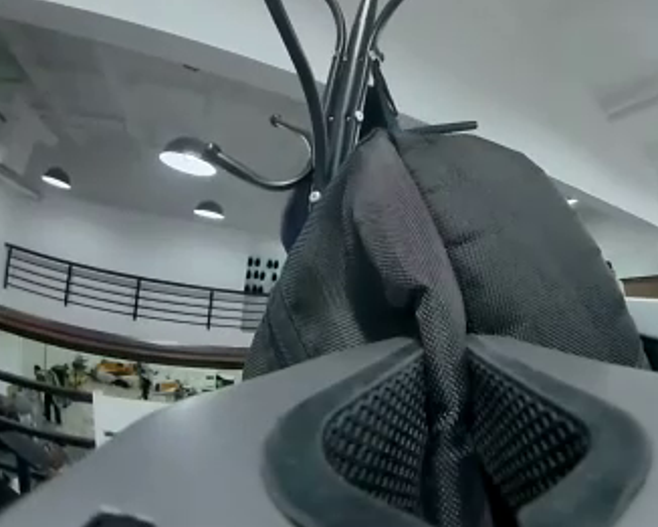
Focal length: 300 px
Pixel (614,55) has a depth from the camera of 153 centimeters.
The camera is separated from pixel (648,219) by 255 centimeters.
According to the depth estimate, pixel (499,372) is 8 centimeters from the camera.
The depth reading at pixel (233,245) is 680 centimeters.
